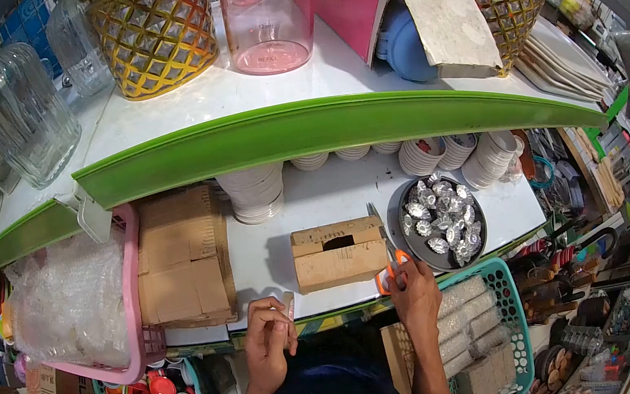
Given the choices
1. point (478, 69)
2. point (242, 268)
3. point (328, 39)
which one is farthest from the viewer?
point (242, 268)

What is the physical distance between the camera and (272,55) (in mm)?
178

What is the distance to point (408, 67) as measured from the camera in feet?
0.474

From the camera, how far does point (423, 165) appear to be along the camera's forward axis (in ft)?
1.652

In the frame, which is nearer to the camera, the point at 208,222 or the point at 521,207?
the point at 208,222

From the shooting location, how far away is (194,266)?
0.321 m

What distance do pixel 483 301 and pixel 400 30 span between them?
72.5 centimetres

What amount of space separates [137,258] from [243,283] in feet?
0.657

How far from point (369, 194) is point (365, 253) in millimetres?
221

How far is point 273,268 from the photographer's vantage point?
1.472 ft

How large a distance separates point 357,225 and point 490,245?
15.65 inches

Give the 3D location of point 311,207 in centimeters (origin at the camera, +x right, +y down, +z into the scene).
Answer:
(-0.8, 2.1, 51.6)

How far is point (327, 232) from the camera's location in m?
0.341

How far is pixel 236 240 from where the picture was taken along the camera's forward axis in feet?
1.559

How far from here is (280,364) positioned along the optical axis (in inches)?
9.60

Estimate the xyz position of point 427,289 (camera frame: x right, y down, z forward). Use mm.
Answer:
(181, 148, 357)

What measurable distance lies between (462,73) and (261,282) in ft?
1.419

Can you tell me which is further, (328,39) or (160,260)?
(160,260)

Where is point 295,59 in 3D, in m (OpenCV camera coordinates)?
(-0.015, -0.106, 0.174)

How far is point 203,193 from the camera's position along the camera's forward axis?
37.9 cm

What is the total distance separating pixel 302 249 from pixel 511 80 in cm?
35.2

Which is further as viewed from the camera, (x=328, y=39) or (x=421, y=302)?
(x=421, y=302)

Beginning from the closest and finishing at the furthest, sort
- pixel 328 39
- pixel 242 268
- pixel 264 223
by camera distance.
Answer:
pixel 328 39 → pixel 242 268 → pixel 264 223
